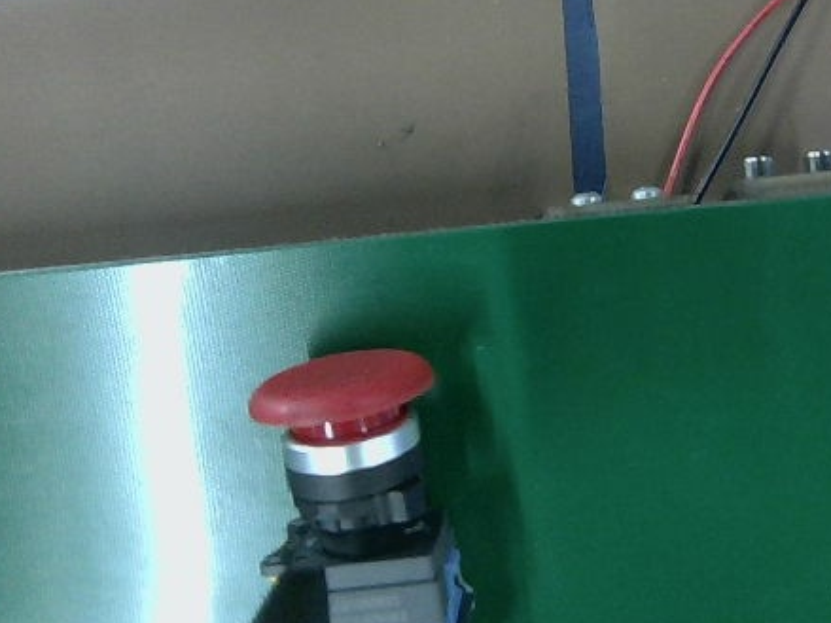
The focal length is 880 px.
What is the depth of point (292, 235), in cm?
27.8
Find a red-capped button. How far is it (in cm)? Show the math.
Location: (347, 398)
Endpoints: (250, 413), (431, 383)
Size in pixels = √((431 - 250)² + (413 - 383)²) = 183 px
Real size ≈ 4.0 cm
Distance from the camera = focal length × real size / size in pixels = 880 × 4.0 / 183 = 19.2 cm
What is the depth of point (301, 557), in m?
0.198
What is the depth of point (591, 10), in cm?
27.1
